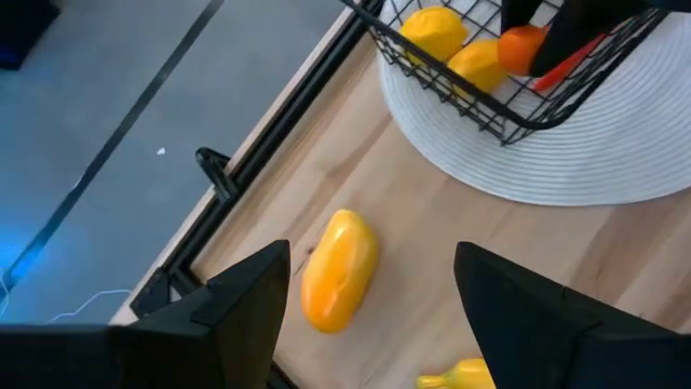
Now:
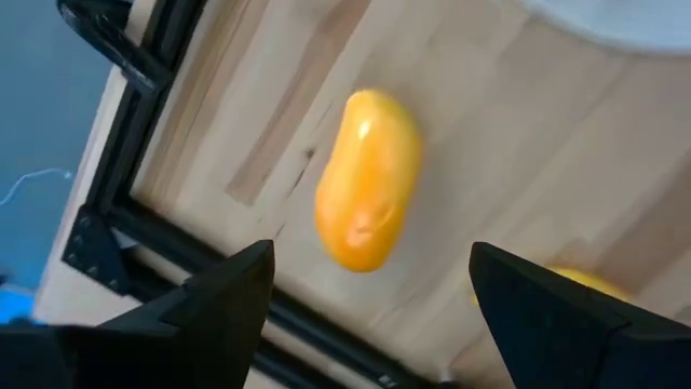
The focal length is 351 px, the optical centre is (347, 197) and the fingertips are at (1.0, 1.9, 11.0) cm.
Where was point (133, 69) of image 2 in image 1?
[221, 187]
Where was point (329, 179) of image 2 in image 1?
[313, 263]
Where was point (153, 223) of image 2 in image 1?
[198, 286]
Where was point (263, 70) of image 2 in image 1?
[291, 197]
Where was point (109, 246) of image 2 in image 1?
[164, 299]
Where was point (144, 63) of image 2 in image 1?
[227, 184]
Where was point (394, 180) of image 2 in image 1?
[353, 265]
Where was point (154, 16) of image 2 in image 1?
[241, 163]
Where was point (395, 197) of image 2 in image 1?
[353, 276]
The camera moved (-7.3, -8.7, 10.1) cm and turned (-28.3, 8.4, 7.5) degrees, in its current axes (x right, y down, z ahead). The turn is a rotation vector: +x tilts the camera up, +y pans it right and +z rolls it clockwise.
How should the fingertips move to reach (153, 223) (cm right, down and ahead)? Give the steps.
Same point in image 1: (198, 286)
Lens distortion: small
Without the rotation = (198, 286) rotated by (28.3, -8.4, -7.5) degrees = (137, 133)
Parallax in y = 133 - 223 = -90 px
Pixels from centre = 133 - 197 = -64 px
Depth = (focal length * move down - pixels from centre * move ahead) / parallax = (351 * (-8.7) - (-64) * 10.1) / (-90) = (-3053.7 - (-646.4)) / (-90) = -2407.3 / (-90) = 26.7 cm
Right of the camera = (x - centre x) * depth / focal length = (153 - 347) * 26.7 / 351 = -14.8 cm
Down from the camera = (y - centre y) * depth / focal length = (223 - 197) * 26.7 / 351 = 2.0 cm
Offset = (right, down, depth) - fingertips = (-14.8, 2.0, 26.7) - (1.0, 1.9, 11.0) = (-15.8, 0.1, 15.7) cm
Between the fingers? no
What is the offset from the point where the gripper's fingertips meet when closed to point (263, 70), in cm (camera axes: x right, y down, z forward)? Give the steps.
Same point in image 1: (291, 197)
Lens distortion: small
Without the rotation = (291, 197) rotated by (28.3, -8.4, -7.5) degrees = (212, 18)
Parallax in y = 18 - 70 = -52 px
Pixels from centre = 18 - 197 = -179 px
Depth = (focal length * move down - pixels from centre * move ahead) / parallax = (351 * (-8.7) - (-179) * 10.1) / (-52) = (-3053.7 - (-1807.9)) / (-52) = -1245.8 / (-52) = 24.0 cm
Right of the camera = (x - centre x) * depth / focal length = (263 - 347) * 24.0 / 351 = -5.7 cm
Down from the camera = (y - centre y) * depth / focal length = (70 - 197) * 24.0 / 351 = -8.7 cm
Offset = (right, down, depth) - fingertips = (-5.7, -8.7, 24.0) - (1.0, 1.9, 11.0) = (-6.7, -10.6, 13.0) cm
Between the fingers? no
